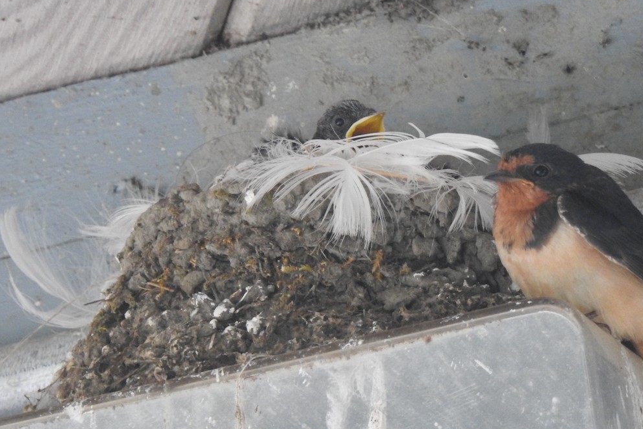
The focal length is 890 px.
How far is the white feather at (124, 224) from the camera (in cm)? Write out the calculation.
Endpoints: (154, 199), (110, 255)
Actual span ≈ 22.5 cm
Apparent span = sqrt((154 - 110)^2 + (255 - 199)^2) = 71 px
Depth = focal length * actual span / apparent span = 890 * 22.5 / 71 = 282.0 cm
